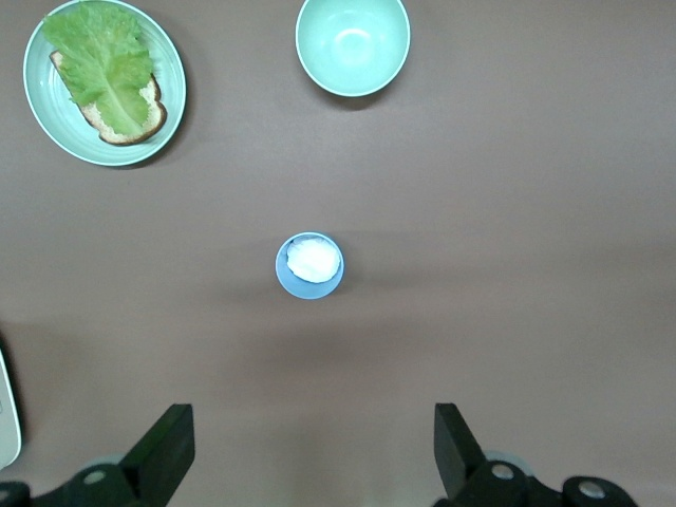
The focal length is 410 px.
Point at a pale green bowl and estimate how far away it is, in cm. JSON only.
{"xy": [353, 42], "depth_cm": 52.7}
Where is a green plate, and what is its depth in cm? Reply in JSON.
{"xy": [57, 113], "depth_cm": 53.7}
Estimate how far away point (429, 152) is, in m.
0.558
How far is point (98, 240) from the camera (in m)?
0.575
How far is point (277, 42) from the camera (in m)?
0.530
